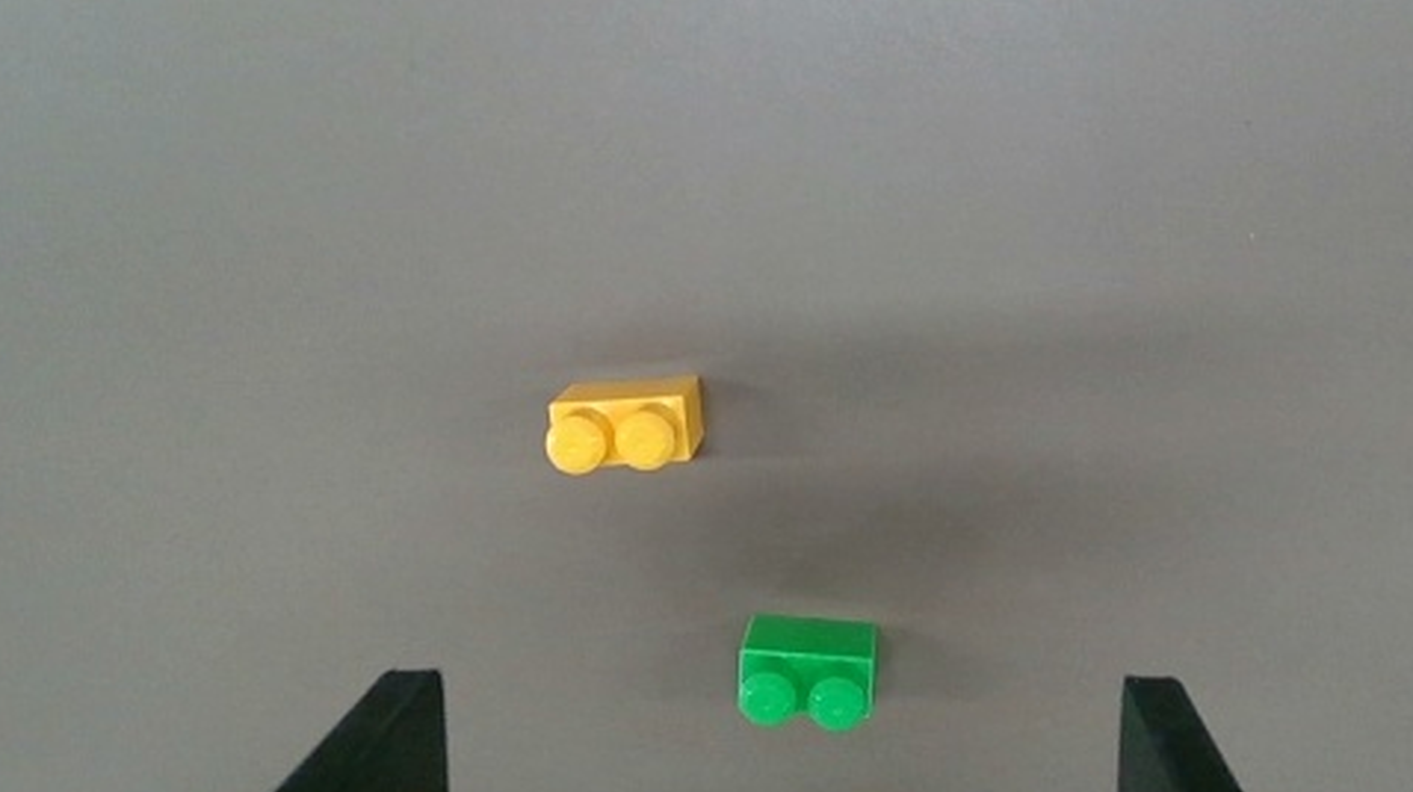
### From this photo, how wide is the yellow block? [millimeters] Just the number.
40

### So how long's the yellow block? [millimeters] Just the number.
68

